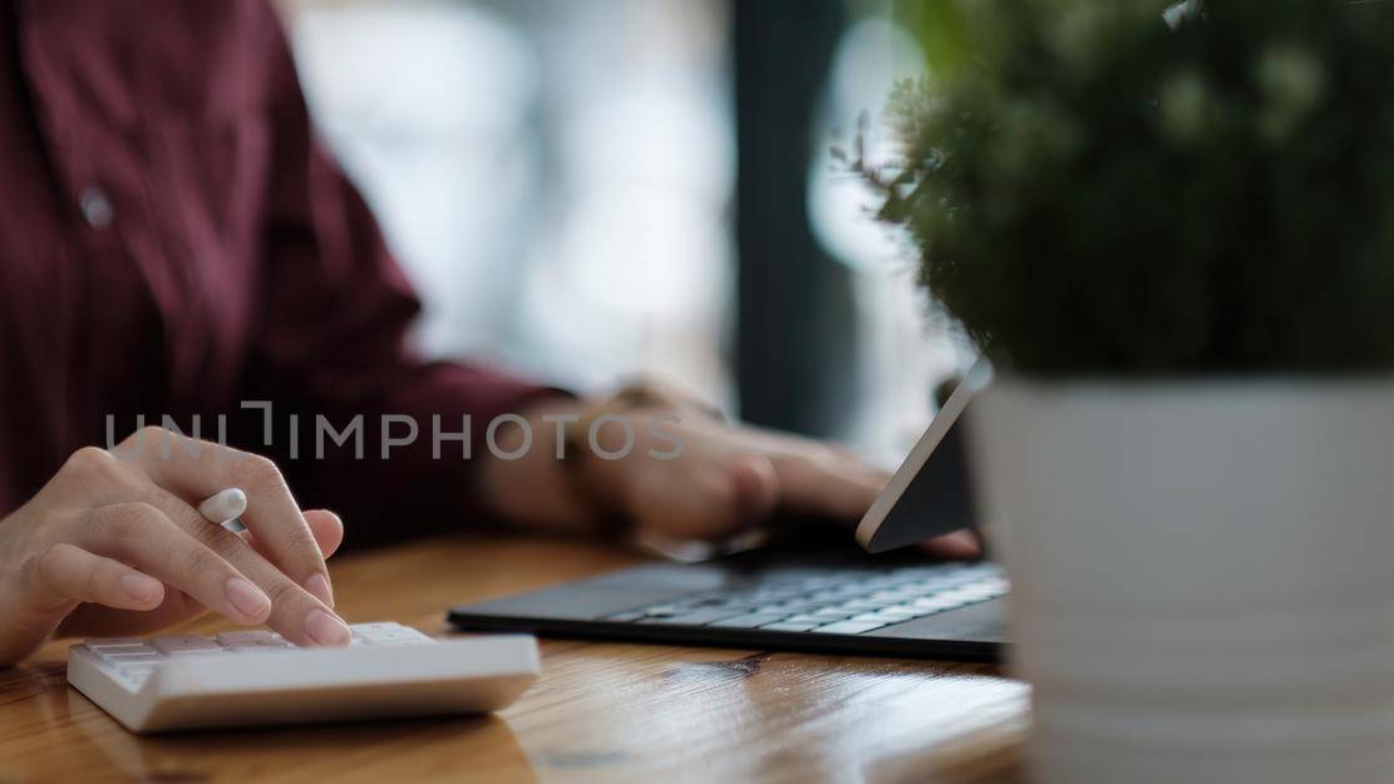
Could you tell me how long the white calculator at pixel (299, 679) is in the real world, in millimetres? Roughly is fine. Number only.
154

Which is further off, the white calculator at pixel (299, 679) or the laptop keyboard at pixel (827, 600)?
laptop keyboard

